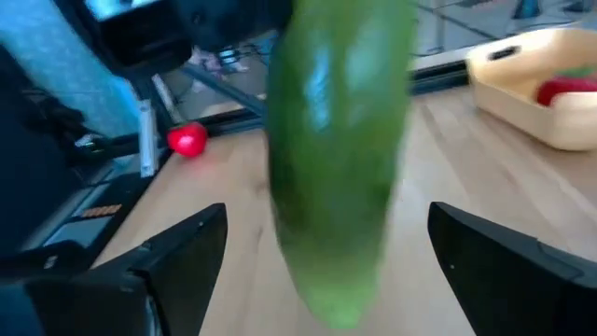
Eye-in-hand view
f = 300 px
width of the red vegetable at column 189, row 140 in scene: 0.068m.
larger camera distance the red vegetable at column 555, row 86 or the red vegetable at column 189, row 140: The red vegetable at column 189, row 140.
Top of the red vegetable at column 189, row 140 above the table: 0.056m.
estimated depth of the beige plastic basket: 0.472m.
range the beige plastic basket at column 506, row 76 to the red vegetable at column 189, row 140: 0.538m.
